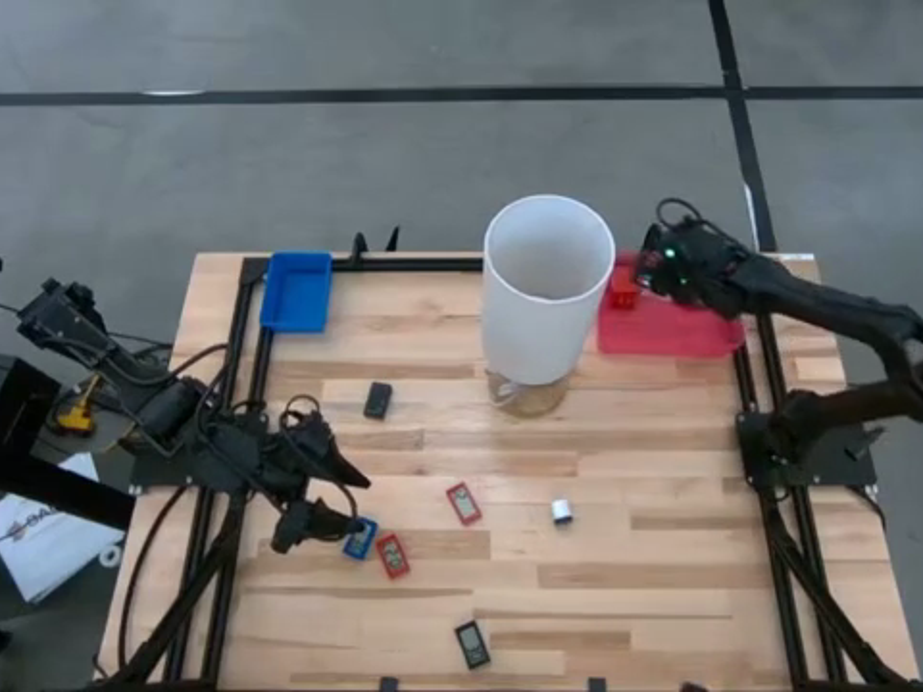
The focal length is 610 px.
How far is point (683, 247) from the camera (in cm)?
84.5
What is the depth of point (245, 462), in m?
0.611
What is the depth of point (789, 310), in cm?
76.5
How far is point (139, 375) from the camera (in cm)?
67.3
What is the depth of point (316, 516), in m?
0.662
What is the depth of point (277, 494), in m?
0.697
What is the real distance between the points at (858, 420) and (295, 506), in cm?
70.7
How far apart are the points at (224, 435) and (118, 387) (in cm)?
16.1
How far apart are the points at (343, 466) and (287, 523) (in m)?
0.139
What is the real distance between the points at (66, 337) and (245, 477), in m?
0.259
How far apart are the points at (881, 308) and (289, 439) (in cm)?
68.8
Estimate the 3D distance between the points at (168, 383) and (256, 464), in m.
0.129
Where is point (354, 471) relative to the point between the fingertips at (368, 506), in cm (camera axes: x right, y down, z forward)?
-2.1, -3.9, 1.9
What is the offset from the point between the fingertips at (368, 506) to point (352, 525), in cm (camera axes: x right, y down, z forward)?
-0.8, 1.0, -4.7
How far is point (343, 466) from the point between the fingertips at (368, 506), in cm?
6.0
